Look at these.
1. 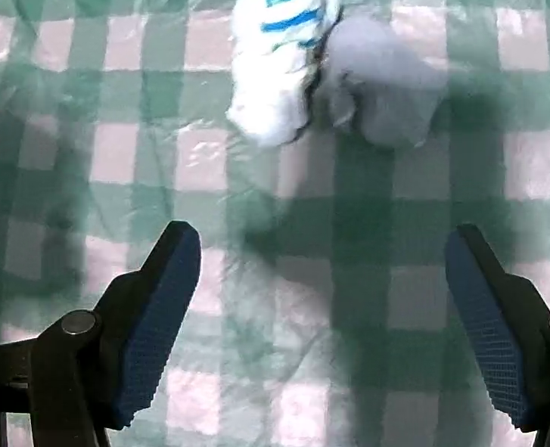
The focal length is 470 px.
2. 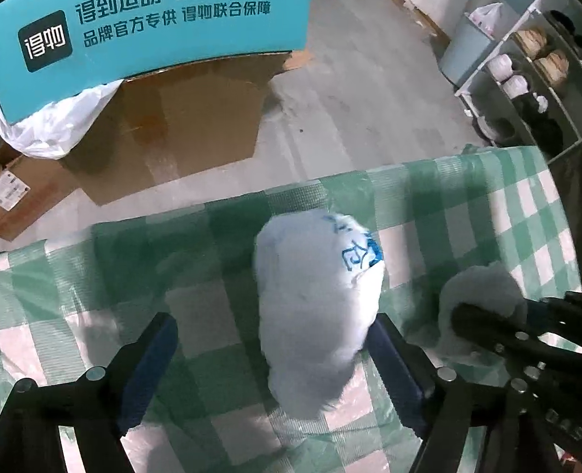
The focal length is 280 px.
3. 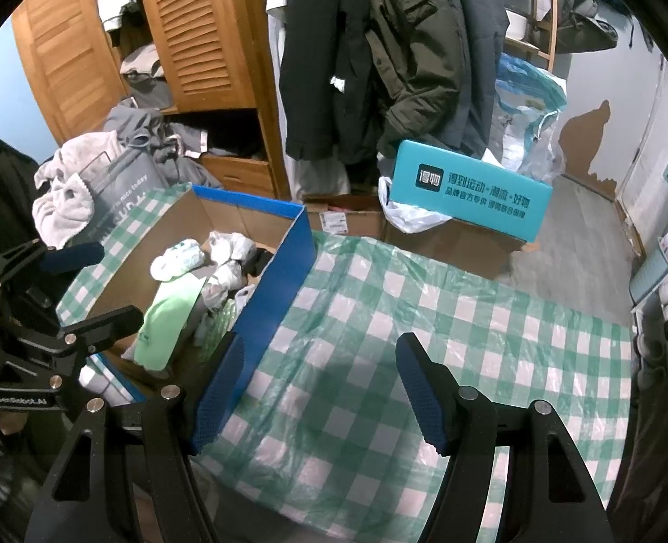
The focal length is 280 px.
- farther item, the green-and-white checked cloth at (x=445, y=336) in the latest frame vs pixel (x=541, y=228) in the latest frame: pixel (x=541, y=228) in the latest frame
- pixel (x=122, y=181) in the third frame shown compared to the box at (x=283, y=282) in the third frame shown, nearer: the box at (x=283, y=282) in the third frame shown
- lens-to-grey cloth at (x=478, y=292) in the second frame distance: 12.6 centimeters
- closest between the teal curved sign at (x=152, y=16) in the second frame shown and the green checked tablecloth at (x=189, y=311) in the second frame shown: the green checked tablecloth
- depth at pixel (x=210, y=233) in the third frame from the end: 25.4 centimeters
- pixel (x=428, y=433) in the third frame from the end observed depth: 21.9 centimeters
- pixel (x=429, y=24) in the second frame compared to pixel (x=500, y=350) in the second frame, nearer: pixel (x=500, y=350) in the second frame
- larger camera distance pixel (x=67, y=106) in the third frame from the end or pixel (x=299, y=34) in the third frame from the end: pixel (x=67, y=106) in the third frame from the end
